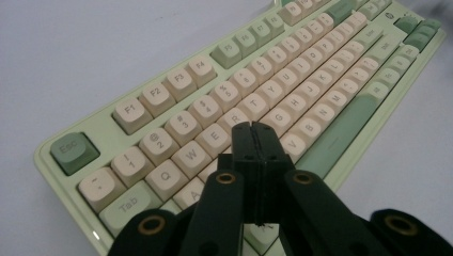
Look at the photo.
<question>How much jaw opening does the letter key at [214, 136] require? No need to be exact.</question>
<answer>Around 2 cm across.</answer>
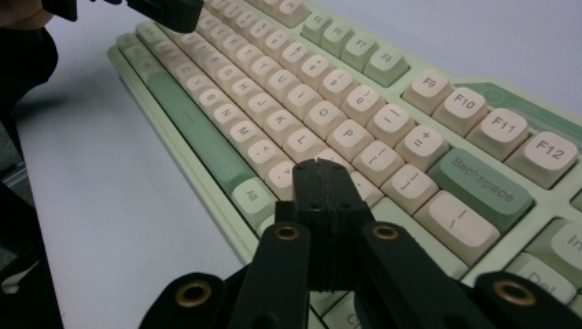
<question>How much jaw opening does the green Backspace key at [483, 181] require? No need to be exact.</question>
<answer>Around 2 cm across.</answer>
